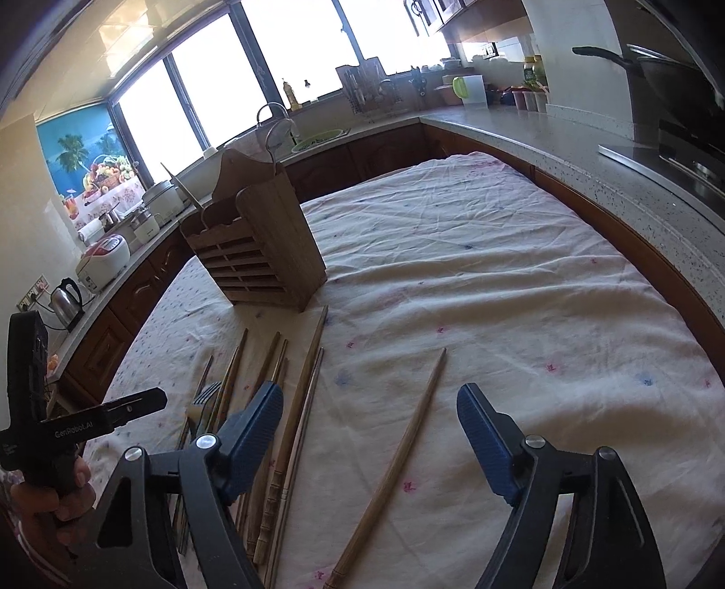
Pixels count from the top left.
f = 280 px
Camera-to-lone wooden chopstick near (399, 458) range?
A) 30.9 centimeters B) 14.9 centimeters
B) 14.9 centimeters
Are the camera and the metal fork near (200, 407) more than 10 centimeters apart?
A) No B) Yes
B) Yes
How far does the camera sit from the wooden slatted utensil holder near (261, 258)?
A) 25.2 centimeters B) 38.9 centimeters
A) 25.2 centimeters
How far off is the point at (206, 319) from whoever took this picture?
A) 18.8 centimeters B) 35.4 centimeters C) 66.7 centimeters D) 10.0 centimeters
B) 35.4 centimeters
How much distance separates the camera from the table near (499, 290)?
A) 11.4 centimeters B) 41.5 centimeters C) 21.8 centimeters D) 6.0 centimeters
C) 21.8 centimeters
depth from camera for the point at (368, 316)
A) 86.9 centimeters B) 46.6 centimeters C) 25.0 centimeters
C) 25.0 centimeters
